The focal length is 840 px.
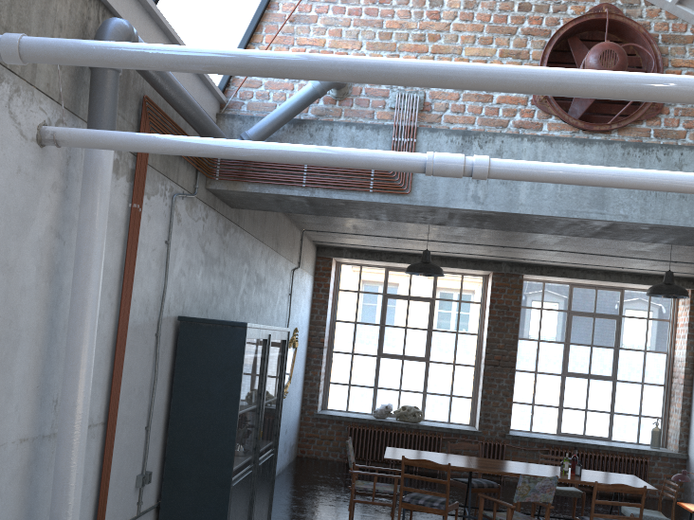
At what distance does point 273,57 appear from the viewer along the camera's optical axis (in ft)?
8.87

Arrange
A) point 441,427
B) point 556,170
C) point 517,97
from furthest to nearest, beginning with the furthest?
point 441,427
point 517,97
point 556,170

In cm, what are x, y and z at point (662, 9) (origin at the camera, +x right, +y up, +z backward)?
(263, 209, -724)

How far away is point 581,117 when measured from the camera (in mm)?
7461

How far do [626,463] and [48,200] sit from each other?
41.7 feet

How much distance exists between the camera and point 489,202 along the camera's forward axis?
709 cm

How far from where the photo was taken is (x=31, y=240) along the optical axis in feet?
13.5

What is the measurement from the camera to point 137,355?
5850 mm

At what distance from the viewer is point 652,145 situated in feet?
23.1

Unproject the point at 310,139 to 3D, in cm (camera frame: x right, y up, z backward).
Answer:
(-32, 103, -726)

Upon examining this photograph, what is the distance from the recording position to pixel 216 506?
255 inches

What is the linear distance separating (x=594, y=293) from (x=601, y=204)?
9.33 metres

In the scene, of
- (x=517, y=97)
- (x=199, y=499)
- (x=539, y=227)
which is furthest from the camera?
(x=539, y=227)

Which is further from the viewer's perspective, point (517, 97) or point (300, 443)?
point (300, 443)

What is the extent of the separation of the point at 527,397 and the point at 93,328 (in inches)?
499

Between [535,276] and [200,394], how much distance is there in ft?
32.4

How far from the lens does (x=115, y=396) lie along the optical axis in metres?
5.33

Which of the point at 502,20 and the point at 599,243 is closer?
the point at 502,20

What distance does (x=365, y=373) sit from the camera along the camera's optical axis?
1608 centimetres

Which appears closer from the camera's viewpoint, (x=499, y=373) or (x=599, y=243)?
(x=599, y=243)

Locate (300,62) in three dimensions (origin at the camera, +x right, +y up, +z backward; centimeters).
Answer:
(-15, 63, -269)

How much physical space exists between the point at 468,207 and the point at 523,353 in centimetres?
937

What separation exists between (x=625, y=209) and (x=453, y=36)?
81.3 inches
